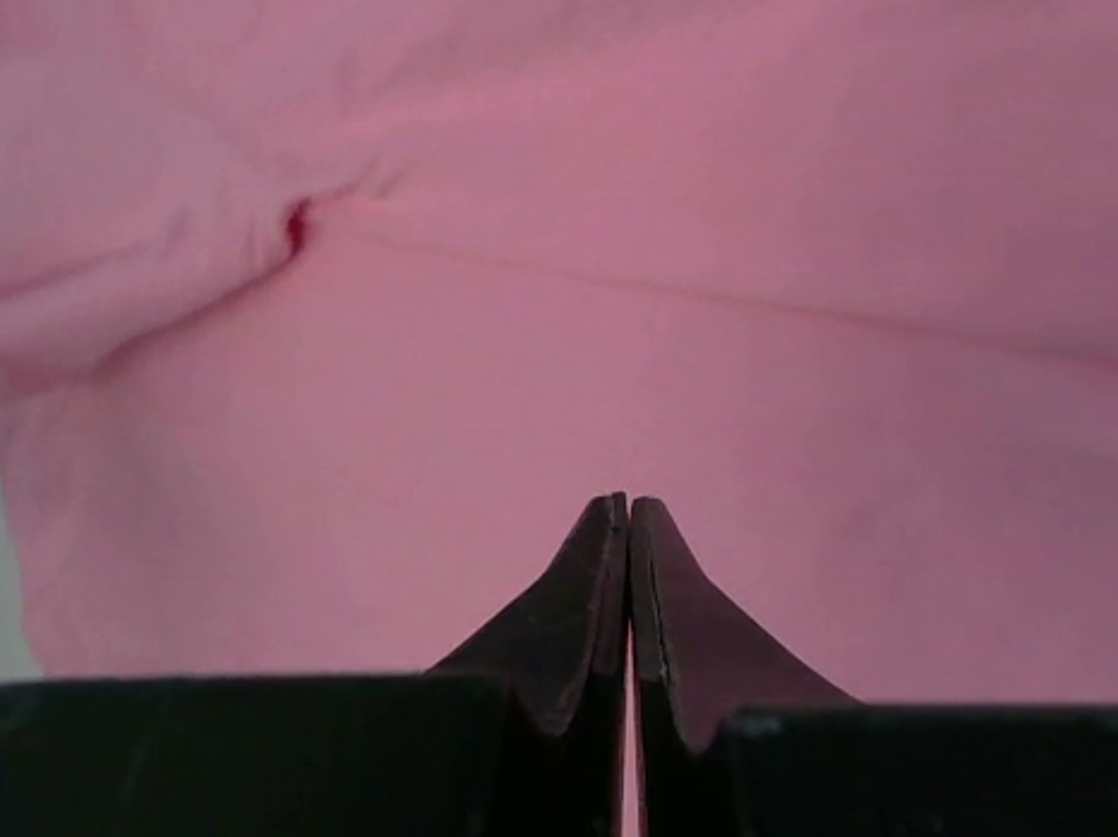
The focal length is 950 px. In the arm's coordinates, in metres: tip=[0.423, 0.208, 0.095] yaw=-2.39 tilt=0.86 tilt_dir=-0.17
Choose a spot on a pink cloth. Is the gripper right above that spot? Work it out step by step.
Pink cloth: at (884, 190)
Where the gripper would land: (839, 414)
Offset right in the image: about 0.008 m
Offset up in the image: about 0.050 m
Image right, in the arm's axes = (cos(yaw), sin(yaw)) = (cos(-2.39), sin(-2.39)) = (-0.731, -0.683)
Image up, in the arm's axes = (-sin(yaw), cos(yaw)) = (0.683, -0.731)
Move = offset right * image right + offset up * image up = 0.008 * (-0.731, -0.683) + 0.050 * (0.683, -0.731) = (0.028, -0.042) m
Target = tip + move = (0.423, 0.208) + (0.028, -0.042) = (0.451, 0.166) m
Distance to move = sqrt(0.028^2 + (-0.042)^2) = 0.050 m
Lined up (within 0.02 m)? 0.050 >= 0.02, so no
